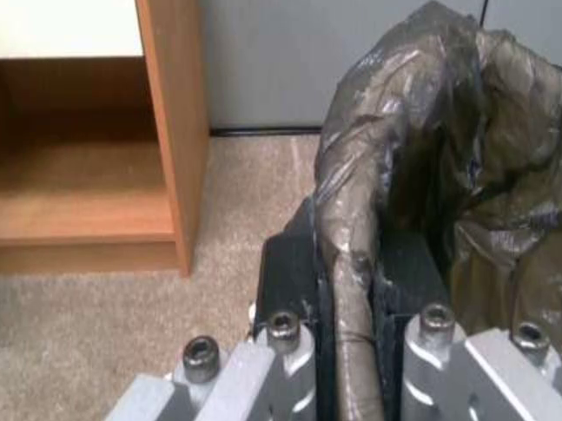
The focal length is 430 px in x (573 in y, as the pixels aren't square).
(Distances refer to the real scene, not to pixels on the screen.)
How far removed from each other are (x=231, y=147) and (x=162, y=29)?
392 millimetres

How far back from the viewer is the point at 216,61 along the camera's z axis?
33.61 inches

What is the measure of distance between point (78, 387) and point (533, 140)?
55.8 centimetres

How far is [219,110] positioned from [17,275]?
1.420 ft

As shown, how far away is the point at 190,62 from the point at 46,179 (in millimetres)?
283

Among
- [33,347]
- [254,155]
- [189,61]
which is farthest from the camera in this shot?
[254,155]

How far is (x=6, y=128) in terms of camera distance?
2.703 feet

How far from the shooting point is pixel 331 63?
86.0 cm

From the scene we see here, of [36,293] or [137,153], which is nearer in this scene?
[36,293]

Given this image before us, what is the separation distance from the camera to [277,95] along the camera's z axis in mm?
899

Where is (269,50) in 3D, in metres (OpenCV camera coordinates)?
(-0.022, -0.235, 0.845)

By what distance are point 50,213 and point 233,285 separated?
29.4cm

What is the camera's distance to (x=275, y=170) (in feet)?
2.822

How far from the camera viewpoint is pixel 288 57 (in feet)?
2.803

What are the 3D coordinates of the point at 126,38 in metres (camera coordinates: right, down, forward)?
(-0.164, -0.137, 0.462)

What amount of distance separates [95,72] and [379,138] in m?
0.815

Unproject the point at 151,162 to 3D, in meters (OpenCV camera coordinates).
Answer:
(-0.226, -0.063, 0.762)

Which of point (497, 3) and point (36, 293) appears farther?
point (497, 3)

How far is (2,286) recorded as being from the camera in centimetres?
66.2

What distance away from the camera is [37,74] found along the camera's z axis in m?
0.835

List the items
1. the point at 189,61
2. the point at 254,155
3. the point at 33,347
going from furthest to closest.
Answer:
the point at 254,155
the point at 189,61
the point at 33,347

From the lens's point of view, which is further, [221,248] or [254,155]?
[254,155]

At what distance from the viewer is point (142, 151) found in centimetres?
78.6
